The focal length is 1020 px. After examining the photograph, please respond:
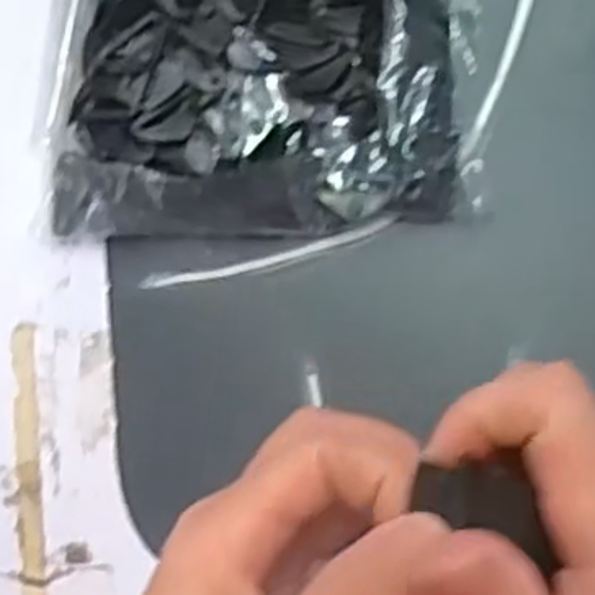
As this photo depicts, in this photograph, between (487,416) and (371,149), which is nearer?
(487,416)

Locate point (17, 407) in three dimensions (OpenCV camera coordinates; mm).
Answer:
(-115, 45, 416)

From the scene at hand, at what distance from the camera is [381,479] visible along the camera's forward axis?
25.7 centimetres

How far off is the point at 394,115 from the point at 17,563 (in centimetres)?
23.4

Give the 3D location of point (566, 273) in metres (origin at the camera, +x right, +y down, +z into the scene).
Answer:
(0.104, -0.009, 0.395)

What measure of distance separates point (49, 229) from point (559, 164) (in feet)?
0.68

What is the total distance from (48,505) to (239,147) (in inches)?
6.45

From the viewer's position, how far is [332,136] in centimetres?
39.7

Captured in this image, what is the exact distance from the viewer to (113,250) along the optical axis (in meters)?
0.42

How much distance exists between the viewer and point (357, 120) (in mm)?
398

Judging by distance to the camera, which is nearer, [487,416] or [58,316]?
[487,416]

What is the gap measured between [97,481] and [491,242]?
184 mm

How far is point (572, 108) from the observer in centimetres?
39.9

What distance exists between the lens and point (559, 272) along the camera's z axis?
396 mm

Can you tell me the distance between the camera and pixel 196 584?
247mm

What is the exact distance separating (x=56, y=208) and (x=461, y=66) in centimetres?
16.9

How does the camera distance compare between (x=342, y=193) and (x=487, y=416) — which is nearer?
(x=487, y=416)

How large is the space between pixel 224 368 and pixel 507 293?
0.378 feet

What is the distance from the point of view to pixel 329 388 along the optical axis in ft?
1.32

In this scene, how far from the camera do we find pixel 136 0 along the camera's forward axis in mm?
407

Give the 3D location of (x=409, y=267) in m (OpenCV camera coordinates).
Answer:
(0.044, -0.012, 0.403)
